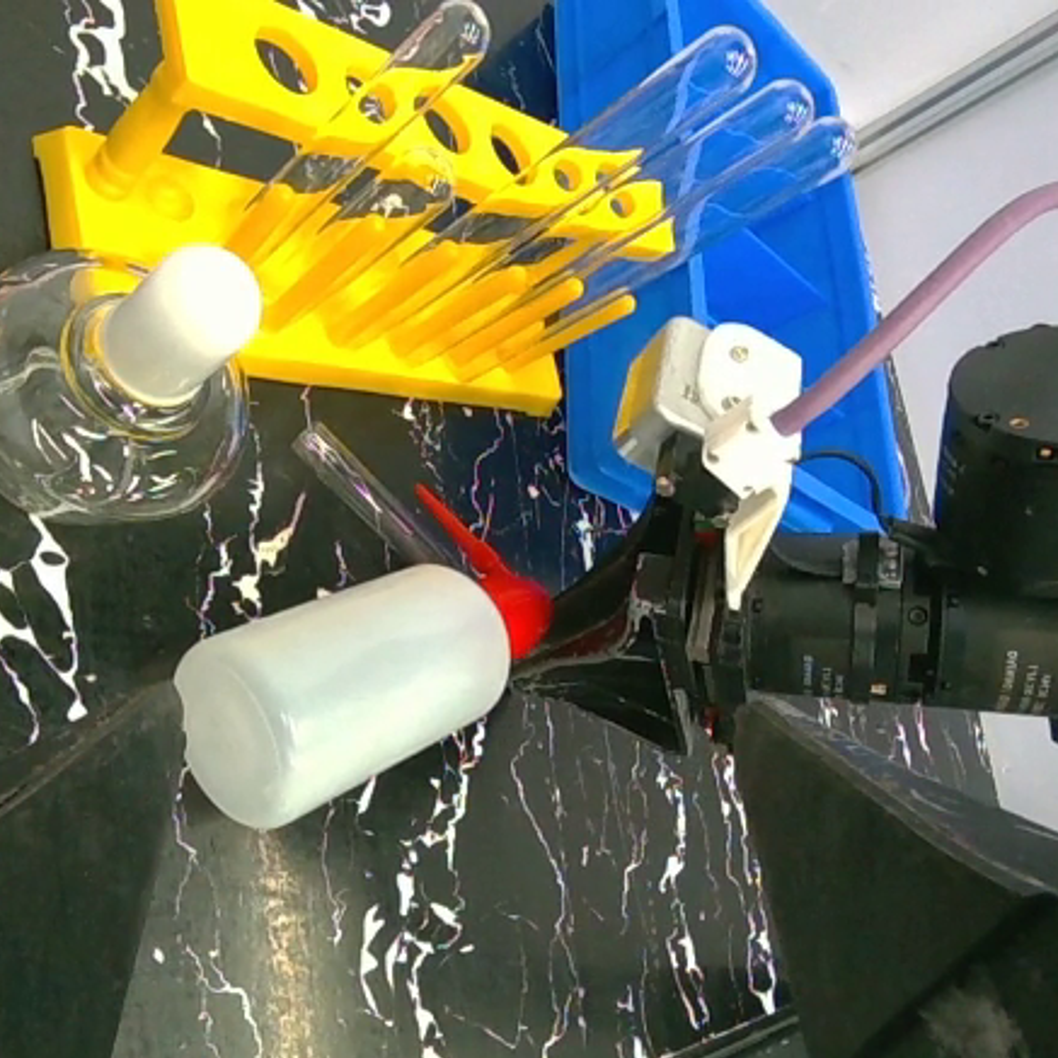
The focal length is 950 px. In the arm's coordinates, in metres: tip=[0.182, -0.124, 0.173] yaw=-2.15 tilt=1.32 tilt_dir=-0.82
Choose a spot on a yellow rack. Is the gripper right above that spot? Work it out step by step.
Yellow rack: pixel (98, 173)
Spot straight below the gripper: (67, 808)
Gap right in the image ≈ -0.031 m, ignoring height (the point only appears right of the landing spot because of the viewpoint)
Gap up in the image ≈ 0.196 m
Image right, in the arm's axes = (cos(yaw), sin(yaw)) = (cos(-2.15), sin(-2.15)) = (-0.547, -0.837)
Image up, in the arm's axes = (-sin(yaw), cos(yaw)) = (0.837, -0.547)
Move = gap right * image right + gap up * image up = -0.031 * (-0.547, -0.837) + 0.196 * (0.837, -0.547) = (0.181, -0.081) m
Goal = tip + move = (0.182, -0.124) + (0.181, -0.081) = (0.363, -0.205) m
Distance to move = sqrt(0.181^2 + (-0.081)^2) = 0.198 m
Lined up (within 0.02 m)? 0.198 >= 0.02, so no
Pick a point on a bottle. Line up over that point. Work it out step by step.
Bottle: pixel (340, 693)
Spot straight below the gripper: (67, 808)
Gap right in the image ≈ 0.054 m
Gap up in the image ≈ 0.034 m
Image right, in the arm's axes = (cos(yaw), sin(yaw)) = (cos(-2.15), sin(-2.15)) = (-0.547, -0.837)
Image up, in the arm's axes = (-sin(yaw), cos(yaw)) = (0.837, -0.547)
Move = gap right * image right + gap up * image up = 0.054 * (-0.547, -0.837) + 0.034 * (0.837, -0.547) = (-0.001, -0.064) m
Goal = tip + move = (0.182, -0.124) + (-0.001, -0.064) = (0.181, -0.188) m
Distance to move = sqrt((-0.001)^2 + (-0.064)^2) = 0.064 m
Lined up before moving (within 0.02 m)? 0.064 >= 0.02, so no
